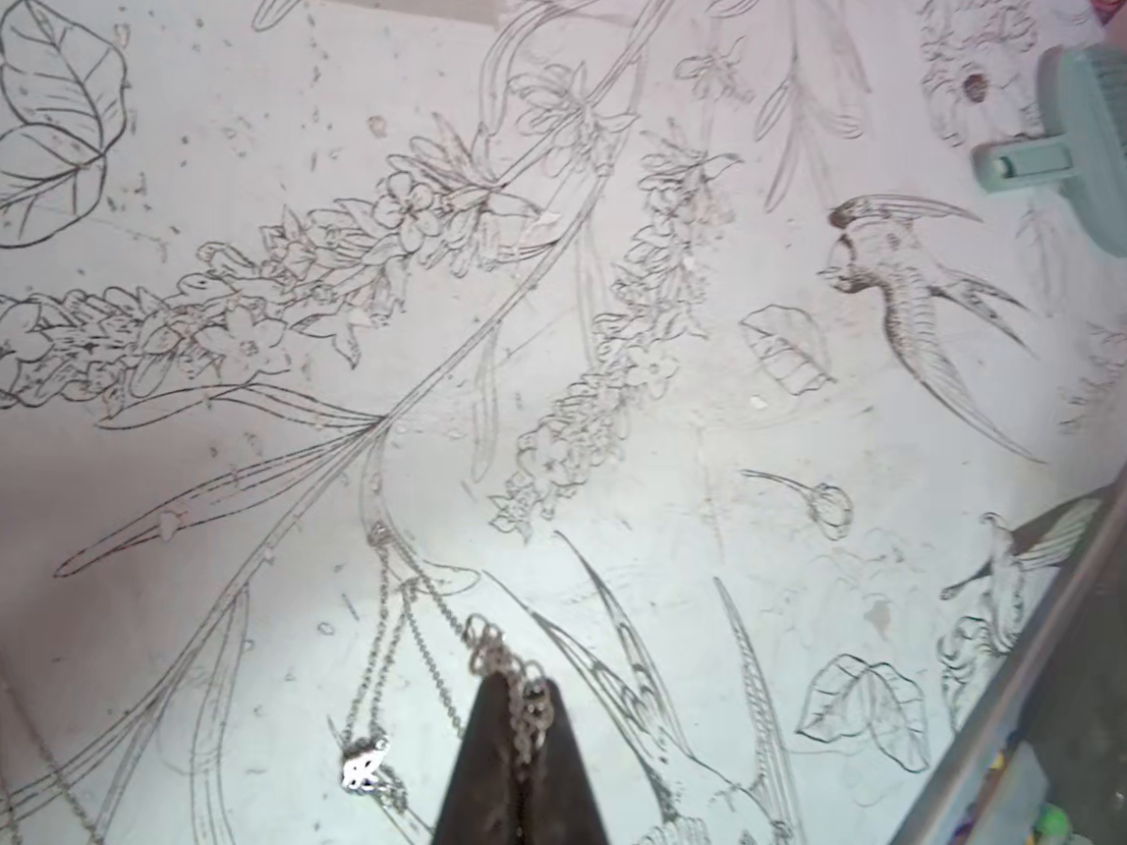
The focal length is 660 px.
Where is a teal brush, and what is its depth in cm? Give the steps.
Pixel: (1092, 149)
Opposite edges: (1039, 61), (1108, 253)
Size in pixels = √((1108 − 1039)² + (253 − 61)²) = 204 px
True size ≈ 11.1 cm
Depth = focal length × true size ÷ size in pixels = 660 × 11.1 ÷ 204 = 35.9 cm
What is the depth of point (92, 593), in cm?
15.5
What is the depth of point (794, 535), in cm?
24.5
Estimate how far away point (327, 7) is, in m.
0.208
